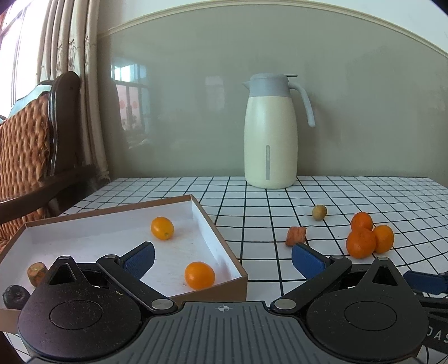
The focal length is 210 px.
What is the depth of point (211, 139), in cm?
59.1
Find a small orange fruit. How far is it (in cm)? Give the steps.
Pixel: (199, 274)
Endpoints: (184, 278), (214, 272)
Size in the image = sqrt((214 - 184)^2 + (278 - 272)^2) = 31 px
True size: about 3.1 cm
Depth = focal length * true size / size in the image = 210 * 3.1 / 31 = 21.0 cm
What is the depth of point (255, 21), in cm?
45.3
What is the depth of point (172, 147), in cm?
61.4
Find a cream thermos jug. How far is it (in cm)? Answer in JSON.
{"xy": [271, 138], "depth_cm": 43.7}
